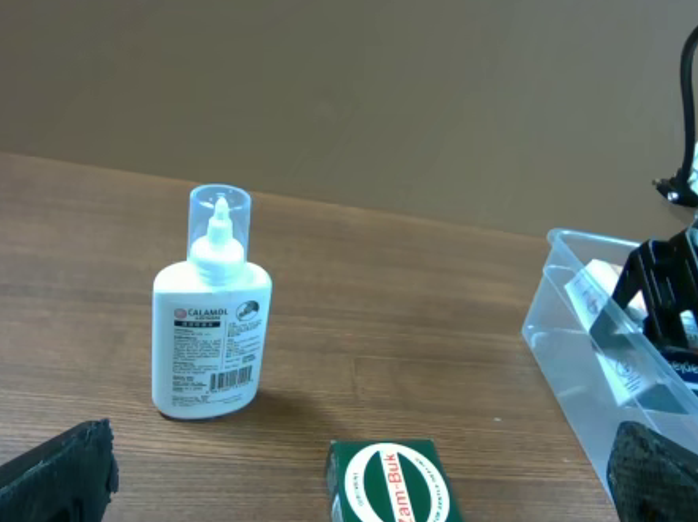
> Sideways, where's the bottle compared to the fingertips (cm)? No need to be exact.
8 centimeters left to line up with the bottle.
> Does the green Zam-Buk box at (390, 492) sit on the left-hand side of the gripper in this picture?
no
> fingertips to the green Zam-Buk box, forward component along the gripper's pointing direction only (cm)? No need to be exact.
11 centimeters forward.
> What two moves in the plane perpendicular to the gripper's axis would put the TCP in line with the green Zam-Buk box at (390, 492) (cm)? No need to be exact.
Shift 1 centimeter right and 15 centimeters down.
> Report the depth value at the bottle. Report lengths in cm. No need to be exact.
I'd estimate 26 centimeters.
